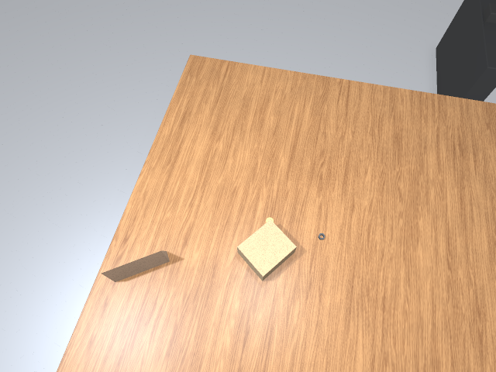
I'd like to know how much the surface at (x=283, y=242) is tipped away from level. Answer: 0°.
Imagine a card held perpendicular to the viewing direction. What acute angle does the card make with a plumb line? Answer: 63°.
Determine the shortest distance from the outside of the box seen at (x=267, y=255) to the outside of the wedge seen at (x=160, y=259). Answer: 181 millimetres.
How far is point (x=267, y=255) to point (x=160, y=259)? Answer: 270 millimetres.
